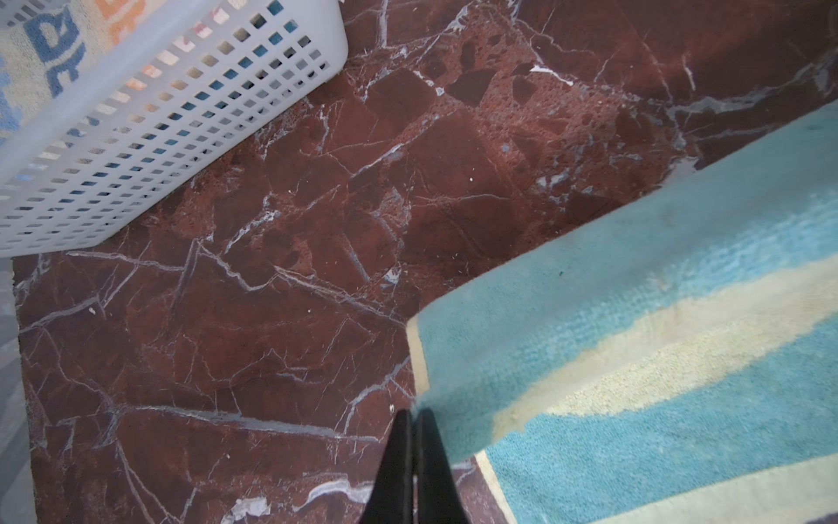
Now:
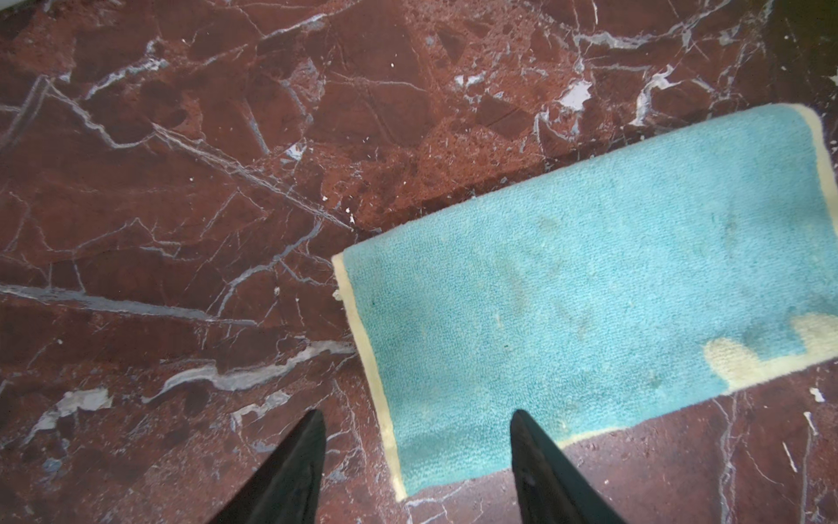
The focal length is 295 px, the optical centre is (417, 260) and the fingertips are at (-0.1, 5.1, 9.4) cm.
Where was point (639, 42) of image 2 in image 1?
[754, 98]
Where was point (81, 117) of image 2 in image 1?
[223, 268]
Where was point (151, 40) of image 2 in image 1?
[266, 196]
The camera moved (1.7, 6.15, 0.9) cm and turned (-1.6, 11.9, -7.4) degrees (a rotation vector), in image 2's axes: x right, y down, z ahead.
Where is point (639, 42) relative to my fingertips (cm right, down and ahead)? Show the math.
Match in image 1: (754, 98)
Lens distortion: small
Without the rotation = (754, 98) rotated by (1.6, -11.9, 7.4) degrees = (656, 152)
Shift in y = 152 - 42 = 110 px
Pixels from centre = 152 - 260 = -108 px
Depth = (focal length * move down - pixels from centre * move ahead) / shift = (295 * 6.15 - (-108) * 0.9) / 110 = (1814.25 - (-97.2)) / 110 = 1911.45 / 110 = 17.4 cm
Right of the camera ≈ 13.1 cm
Down from the camera ≈ -12.1 cm
Offset = (right, down, depth) - fingertips = (13.1, -12.1, 17.4) - (-0.1, 5.1, 9.4) = (13.2, -17.2, 8.0) cm
Between the fingers? no
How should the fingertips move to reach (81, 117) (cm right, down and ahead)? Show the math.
Match in image 1: (223, 268)
Lens distortion: small, but non-square pixels can throw off triangulation
Depth ≈ 18.4 cm
Right of the camera ≈ -21.1 cm
Down from the camera ≈ -8.4 cm
Offset = (right, down, depth) - fingertips = (-21.1, -8.4, 18.4) - (-0.1, 5.1, 9.4) = (-21.0, -13.5, 9.0) cm
Between the fingers? no
